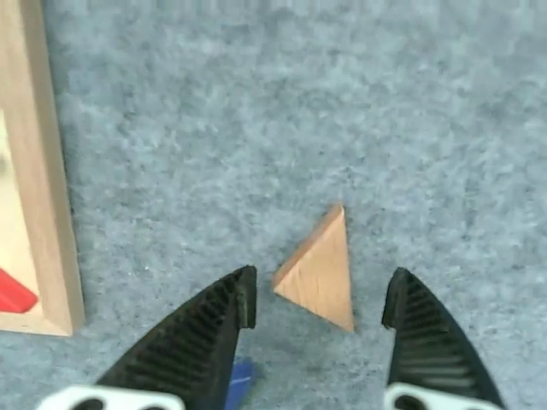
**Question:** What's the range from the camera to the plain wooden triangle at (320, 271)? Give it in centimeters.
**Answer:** 12.1 centimetres

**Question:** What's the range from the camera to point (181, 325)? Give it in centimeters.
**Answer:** 9.5 centimetres

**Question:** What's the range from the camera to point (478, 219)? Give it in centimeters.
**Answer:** 12.2 centimetres

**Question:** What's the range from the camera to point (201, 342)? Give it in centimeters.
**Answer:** 9.1 centimetres

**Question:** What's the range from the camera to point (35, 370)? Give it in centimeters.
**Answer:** 15.4 centimetres

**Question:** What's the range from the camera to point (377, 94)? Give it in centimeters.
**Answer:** 10.6 centimetres

